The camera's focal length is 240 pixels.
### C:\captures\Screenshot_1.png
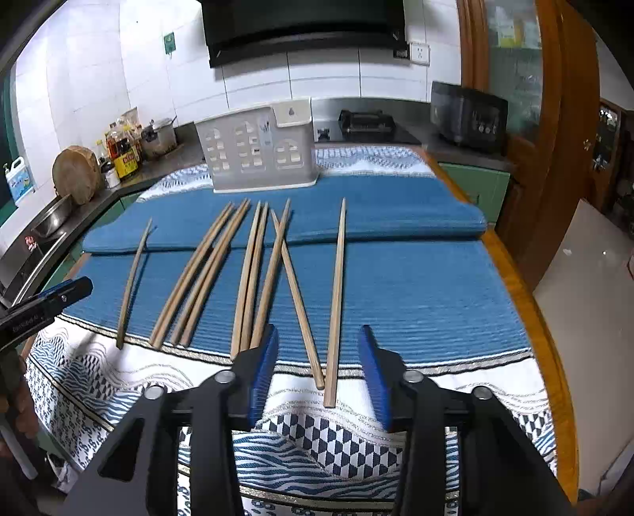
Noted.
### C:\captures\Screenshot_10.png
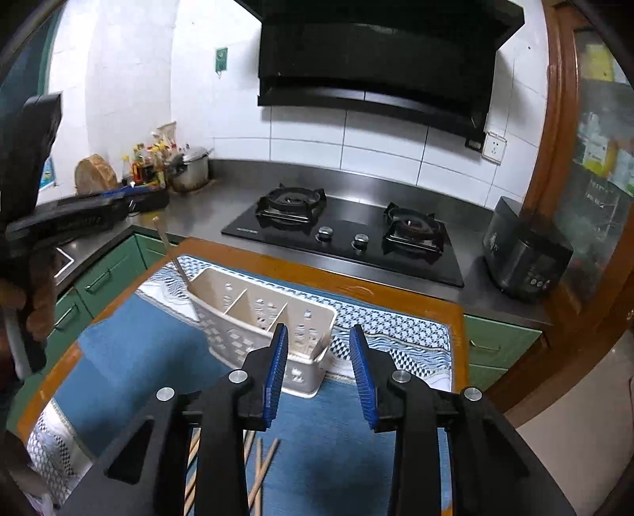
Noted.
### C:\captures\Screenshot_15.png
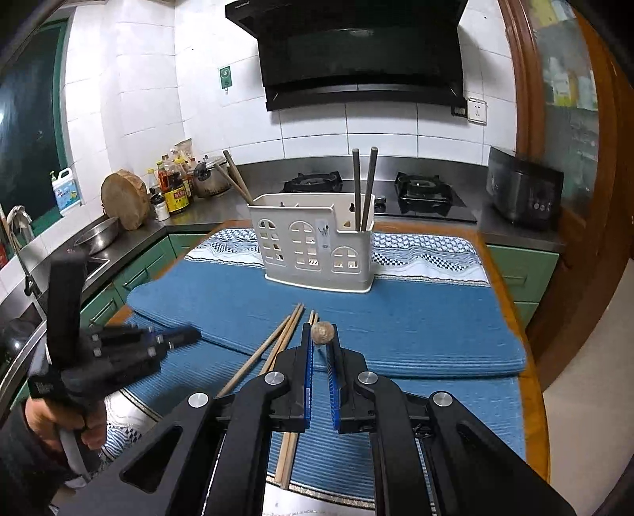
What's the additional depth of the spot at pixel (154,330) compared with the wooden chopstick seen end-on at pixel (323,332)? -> 3.6 inches
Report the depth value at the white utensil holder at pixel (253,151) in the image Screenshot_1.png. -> 13.5 inches
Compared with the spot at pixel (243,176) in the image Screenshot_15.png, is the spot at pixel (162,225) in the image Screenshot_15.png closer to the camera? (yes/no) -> yes
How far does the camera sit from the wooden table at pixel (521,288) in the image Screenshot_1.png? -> 7.8 inches
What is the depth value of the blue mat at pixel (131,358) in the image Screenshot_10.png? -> 12.8 inches
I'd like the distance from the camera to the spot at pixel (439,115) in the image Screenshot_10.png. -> 26.2 inches
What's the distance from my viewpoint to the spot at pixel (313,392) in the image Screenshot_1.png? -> 6.2 inches
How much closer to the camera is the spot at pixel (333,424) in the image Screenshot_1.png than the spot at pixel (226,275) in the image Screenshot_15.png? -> 12.9 inches
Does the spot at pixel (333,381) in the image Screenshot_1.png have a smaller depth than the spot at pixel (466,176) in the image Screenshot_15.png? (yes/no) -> yes
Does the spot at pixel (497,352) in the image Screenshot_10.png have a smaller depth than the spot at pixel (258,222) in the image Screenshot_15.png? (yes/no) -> no
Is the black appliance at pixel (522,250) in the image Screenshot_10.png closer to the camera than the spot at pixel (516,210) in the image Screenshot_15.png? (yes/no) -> yes
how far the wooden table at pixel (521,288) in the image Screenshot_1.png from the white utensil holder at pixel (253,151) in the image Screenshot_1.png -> 16.1 inches
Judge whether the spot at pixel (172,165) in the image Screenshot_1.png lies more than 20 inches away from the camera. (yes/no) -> yes
